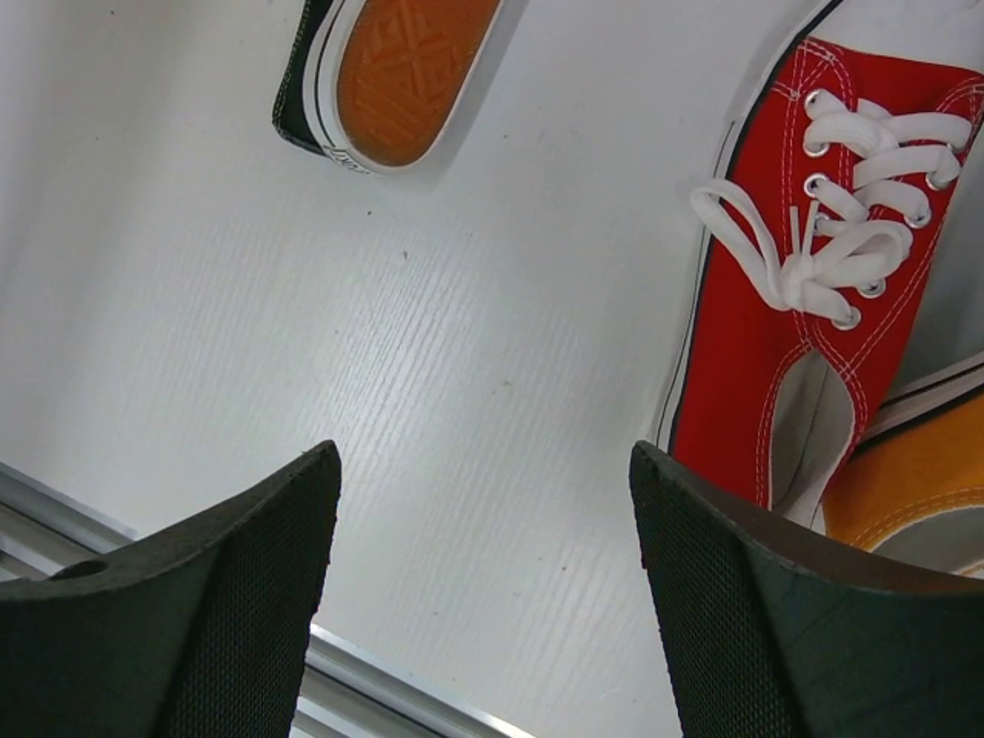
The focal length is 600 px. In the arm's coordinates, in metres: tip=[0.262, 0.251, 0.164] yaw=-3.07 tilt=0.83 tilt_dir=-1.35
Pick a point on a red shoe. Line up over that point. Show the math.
Red shoe: at (841, 162)
Going straight down, the gripper lands at: (533, 397)
Gap right in the picture: about 0.126 m
Gap up in the picture: about 0.099 m
Picture right, in the arm's axes = (cos(yaw), sin(yaw)) = (cos(-3.07), sin(-3.07)) = (-0.997, -0.072)
Picture up, in the arm's axes = (-sin(yaw), cos(yaw)) = (0.072, -0.997)
Move = gap right * picture right + gap up * picture up = 0.126 * (-0.997, -0.072) + 0.099 * (0.072, -0.997) = (-0.118, -0.108) m
New position = tip + move = (0.262, 0.251) + (-0.118, -0.108) = (0.144, 0.143) m
Distance to move = sqrt((-0.118)^2 + (-0.108)^2) = 0.160 m
Lined up already (within 0.02 m)? 0.160 >= 0.02, so no
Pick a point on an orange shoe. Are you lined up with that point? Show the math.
Orange shoe: at (907, 500)
Going straight down, the gripper lands at: (533, 397)
Gap right in the picture: about 0.137 m
Gap up in the picture: about -0.029 m
Picture right, in the arm's axes = (cos(yaw), sin(yaw)) = (cos(-3.07), sin(-3.07)) = (-0.997, -0.072)
Picture up, in the arm's axes = (-sin(yaw), cos(yaw)) = (0.072, -0.997)
Move = gap right * picture right + gap up * picture up = 0.137 * (-0.997, -0.072) + (-0.029) * (0.072, -0.997) = (-0.139, 0.019) m
New position = tip + move = (0.262, 0.251) + (-0.139, 0.019) = (0.123, 0.270) m
Distance to move = sqrt((-0.139)^2 + 0.019^2) = 0.140 m
Lined up (within 0.02 m)? 0.140 >= 0.02, so no
